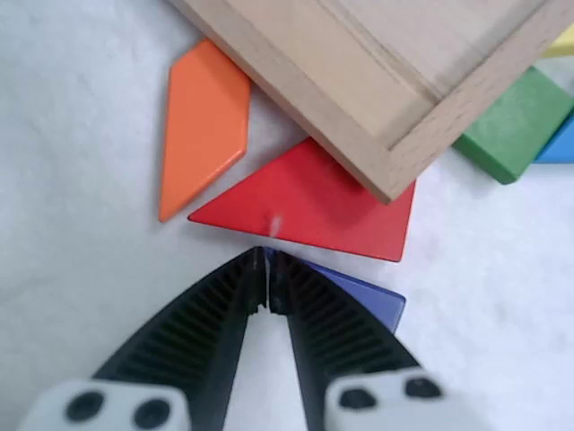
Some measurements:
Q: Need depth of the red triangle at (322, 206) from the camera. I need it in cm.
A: 13.7cm
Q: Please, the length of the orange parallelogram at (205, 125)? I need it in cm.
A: 5.1cm
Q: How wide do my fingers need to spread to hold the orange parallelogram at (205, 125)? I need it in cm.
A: 2.7cm
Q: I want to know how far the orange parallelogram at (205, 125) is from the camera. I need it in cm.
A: 13.7cm
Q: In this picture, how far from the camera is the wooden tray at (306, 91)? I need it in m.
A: 0.129m
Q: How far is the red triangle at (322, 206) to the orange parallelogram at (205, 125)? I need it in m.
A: 0.048m
